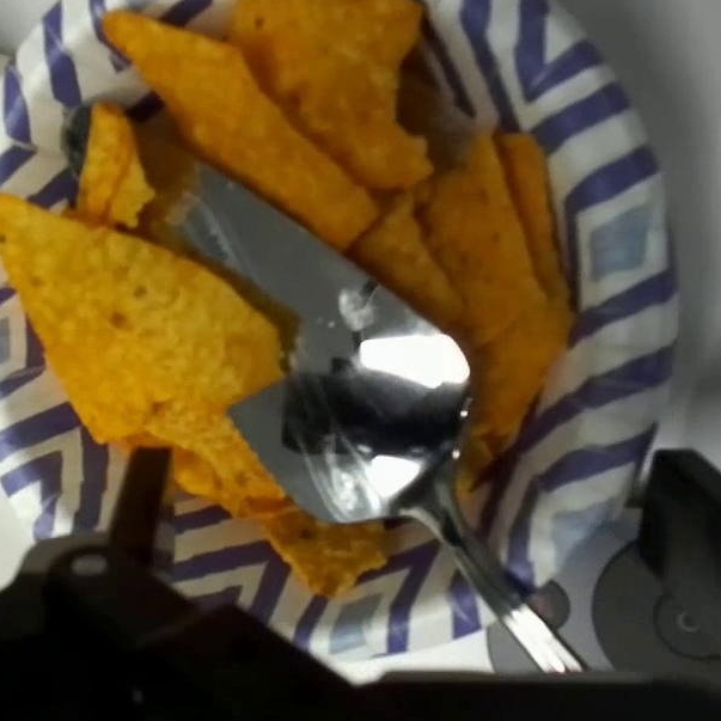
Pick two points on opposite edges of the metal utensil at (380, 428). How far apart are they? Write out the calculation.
Actual size ~ 4.3 cm
Edge pixels: (314, 516), (450, 337)
Size in pixels = sqrt((450 - 314)**2 + (516 - 337)**2) = 225 px
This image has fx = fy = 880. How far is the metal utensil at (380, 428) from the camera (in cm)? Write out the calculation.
Distance = focal length * actual size / size in pixels = 880 * 4.3 / 225 = 16.8 cm
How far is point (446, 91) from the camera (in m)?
0.166
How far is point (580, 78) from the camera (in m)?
0.139
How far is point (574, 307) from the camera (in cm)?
15.4
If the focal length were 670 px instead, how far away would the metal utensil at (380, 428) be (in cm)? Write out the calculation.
Distance = focal length * actual size / size in pixels = 670 * 4.3 / 225 = 12.8 cm
